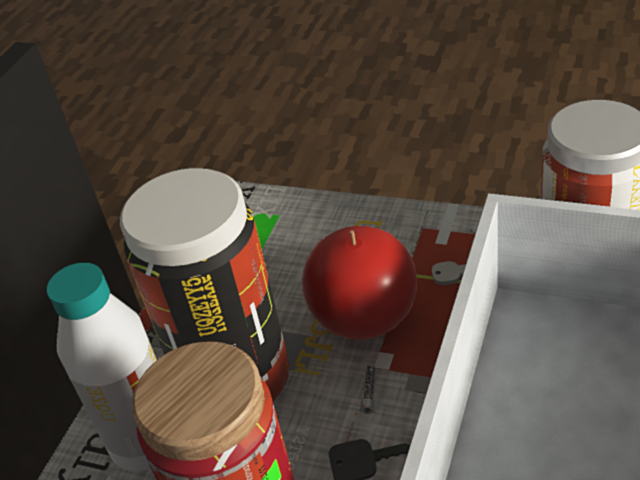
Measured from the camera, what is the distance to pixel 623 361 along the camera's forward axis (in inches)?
21.71

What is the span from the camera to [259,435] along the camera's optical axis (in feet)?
1.360

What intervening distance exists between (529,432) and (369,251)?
0.146 meters

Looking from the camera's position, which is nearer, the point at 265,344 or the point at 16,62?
the point at 265,344

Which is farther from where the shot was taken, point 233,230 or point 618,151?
point 618,151

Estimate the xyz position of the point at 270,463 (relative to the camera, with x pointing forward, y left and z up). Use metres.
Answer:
(0.430, 0.024, -0.109)

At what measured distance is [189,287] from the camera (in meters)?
0.476

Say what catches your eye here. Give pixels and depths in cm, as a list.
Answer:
- bolt (368,391): 55.6 cm

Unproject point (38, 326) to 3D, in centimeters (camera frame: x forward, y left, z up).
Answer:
(77.5, 24.7, -7.6)

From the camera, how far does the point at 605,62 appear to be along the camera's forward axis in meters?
2.318

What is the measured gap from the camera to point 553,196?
56.7 centimetres

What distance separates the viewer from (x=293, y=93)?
2411 millimetres

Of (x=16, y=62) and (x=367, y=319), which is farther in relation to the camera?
(x=16, y=62)

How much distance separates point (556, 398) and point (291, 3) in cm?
242.6

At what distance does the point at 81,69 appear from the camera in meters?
2.668

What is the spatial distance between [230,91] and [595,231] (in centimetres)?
200.0

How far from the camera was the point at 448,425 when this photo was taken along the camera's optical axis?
1.613 ft

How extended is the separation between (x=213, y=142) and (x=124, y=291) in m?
1.420
